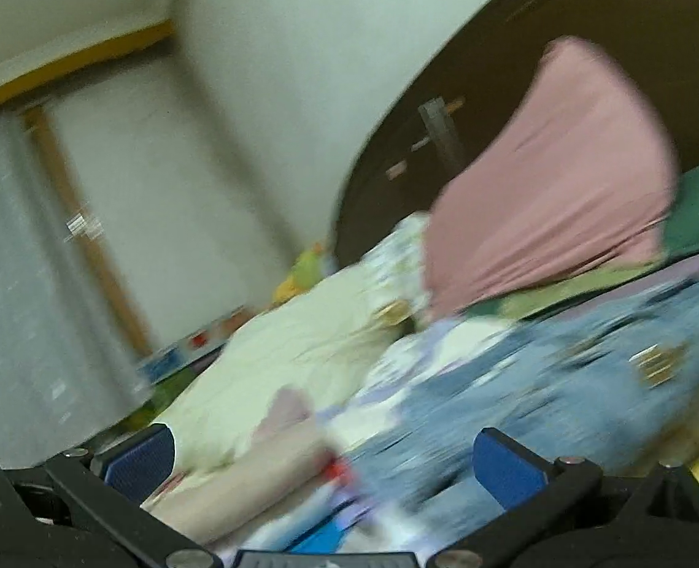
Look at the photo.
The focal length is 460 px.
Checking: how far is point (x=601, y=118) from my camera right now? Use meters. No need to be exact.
Maybe 0.51 meters.
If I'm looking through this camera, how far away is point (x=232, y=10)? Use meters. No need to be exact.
Depth: 1.50 meters.
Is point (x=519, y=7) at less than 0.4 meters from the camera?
No.
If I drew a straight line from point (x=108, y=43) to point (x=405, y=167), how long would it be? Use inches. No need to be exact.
Approximately 69 inches.
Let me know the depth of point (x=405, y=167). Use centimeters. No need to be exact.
Roughly 111 centimeters.
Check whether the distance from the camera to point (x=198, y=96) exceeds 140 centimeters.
Yes.
